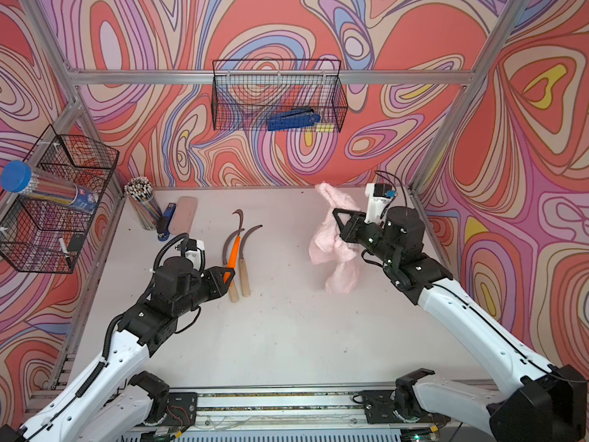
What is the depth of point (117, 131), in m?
1.069
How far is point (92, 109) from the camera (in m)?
0.997
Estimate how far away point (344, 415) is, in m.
0.744
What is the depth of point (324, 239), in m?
0.742
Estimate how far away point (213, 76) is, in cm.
88.0
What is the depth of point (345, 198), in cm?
75.6
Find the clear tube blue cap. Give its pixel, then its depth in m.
(17, 176), 0.635 m
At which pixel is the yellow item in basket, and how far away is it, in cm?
(321, 128), 86.0 cm
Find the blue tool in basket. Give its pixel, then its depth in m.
(308, 117), 0.875 m
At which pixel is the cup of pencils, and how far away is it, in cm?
(139, 191), 96.6 cm
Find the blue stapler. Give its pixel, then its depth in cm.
(170, 208), 111.7 cm
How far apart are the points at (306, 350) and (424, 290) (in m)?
0.415
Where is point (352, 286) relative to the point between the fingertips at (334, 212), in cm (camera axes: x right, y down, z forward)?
5.4, 19.2, 3.1
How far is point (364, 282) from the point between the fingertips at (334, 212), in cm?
21.8
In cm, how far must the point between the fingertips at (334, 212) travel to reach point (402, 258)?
22.2
